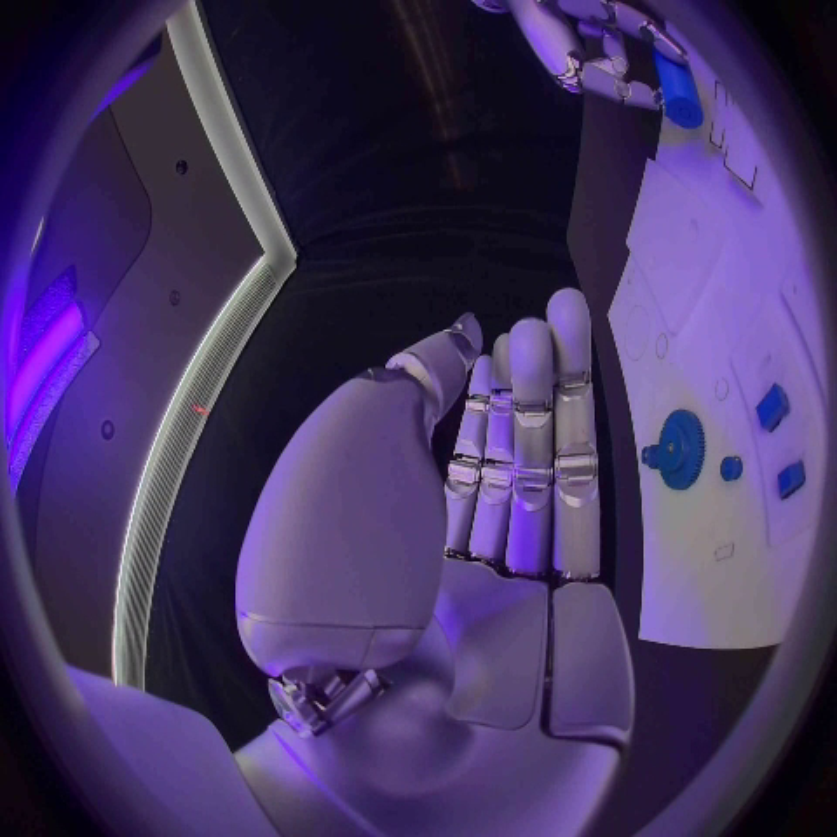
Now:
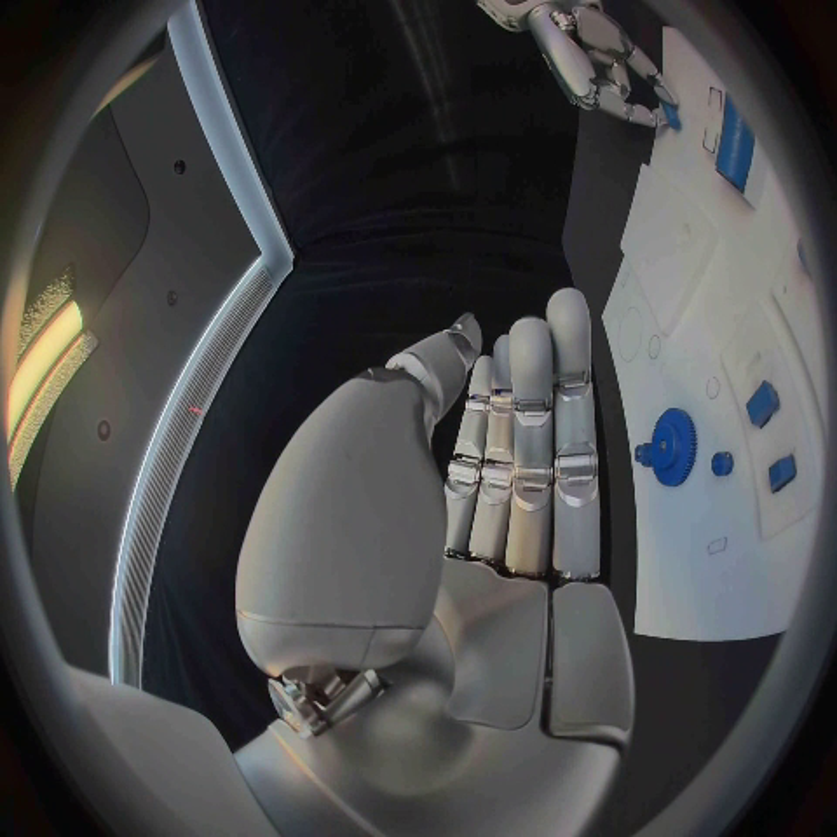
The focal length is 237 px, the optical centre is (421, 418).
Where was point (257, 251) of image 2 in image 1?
[260, 251]
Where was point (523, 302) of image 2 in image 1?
[525, 301]
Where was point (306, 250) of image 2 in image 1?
[308, 248]
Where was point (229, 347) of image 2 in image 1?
[232, 347]
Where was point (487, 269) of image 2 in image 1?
[490, 267]
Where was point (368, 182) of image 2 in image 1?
[370, 180]
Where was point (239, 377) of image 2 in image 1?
[242, 376]
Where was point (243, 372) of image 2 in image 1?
[246, 371]
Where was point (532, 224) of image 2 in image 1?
[536, 221]
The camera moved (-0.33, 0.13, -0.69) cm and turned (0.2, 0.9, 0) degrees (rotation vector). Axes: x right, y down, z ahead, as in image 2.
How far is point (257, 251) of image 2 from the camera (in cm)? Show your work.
Match in image 1: (260, 251)
Lens distortion: too large to triangulate
Depth by eye ≈ 112.4 cm
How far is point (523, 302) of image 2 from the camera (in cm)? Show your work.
Match in image 1: (525, 301)
Lens distortion: too large to triangulate
Depth by eye ≈ 74.8 cm
